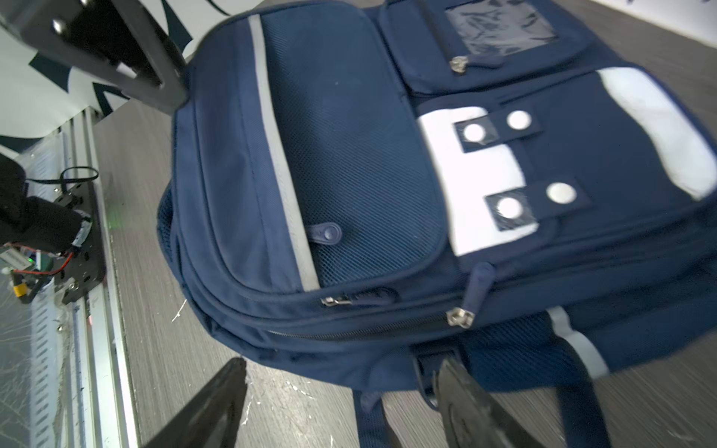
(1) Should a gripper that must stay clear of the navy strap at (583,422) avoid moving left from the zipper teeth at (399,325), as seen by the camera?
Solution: no
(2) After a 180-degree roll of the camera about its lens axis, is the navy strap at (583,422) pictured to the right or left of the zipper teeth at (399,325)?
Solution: left
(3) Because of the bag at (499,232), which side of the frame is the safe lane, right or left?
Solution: left
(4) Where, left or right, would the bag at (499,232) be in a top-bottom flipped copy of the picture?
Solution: right
